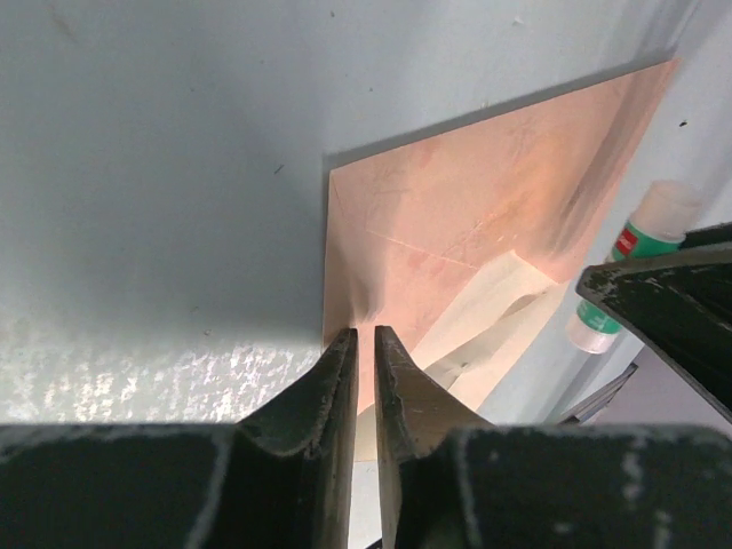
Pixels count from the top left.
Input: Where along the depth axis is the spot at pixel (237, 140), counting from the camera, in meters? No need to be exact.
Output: 0.09 meters
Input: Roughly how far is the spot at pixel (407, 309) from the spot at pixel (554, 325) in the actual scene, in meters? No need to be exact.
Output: 0.17 meters
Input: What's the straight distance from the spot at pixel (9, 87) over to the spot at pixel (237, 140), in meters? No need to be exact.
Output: 0.03 meters
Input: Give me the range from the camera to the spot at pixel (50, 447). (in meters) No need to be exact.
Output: 0.03 meters
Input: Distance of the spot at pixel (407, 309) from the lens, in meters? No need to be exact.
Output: 0.16 meters
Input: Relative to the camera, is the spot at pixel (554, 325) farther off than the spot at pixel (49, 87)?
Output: yes
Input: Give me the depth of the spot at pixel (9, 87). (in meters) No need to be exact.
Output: 0.06 meters
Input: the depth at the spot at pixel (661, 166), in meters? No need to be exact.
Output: 0.26 meters
